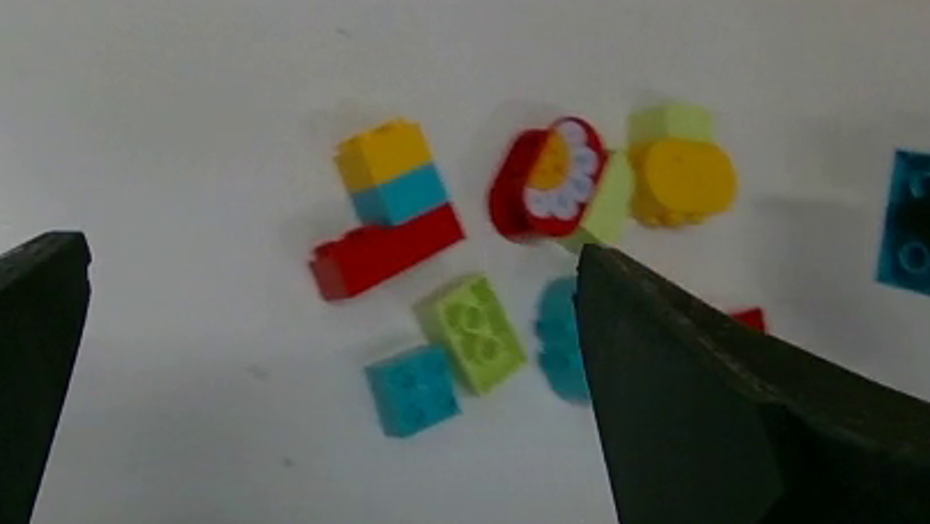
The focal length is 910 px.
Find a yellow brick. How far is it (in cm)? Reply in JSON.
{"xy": [391, 150], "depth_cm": 39.3}
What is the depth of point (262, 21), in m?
0.409
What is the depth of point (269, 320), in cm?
38.7
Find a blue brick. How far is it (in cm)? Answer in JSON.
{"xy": [412, 382], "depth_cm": 39.2}
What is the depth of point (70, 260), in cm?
14.4
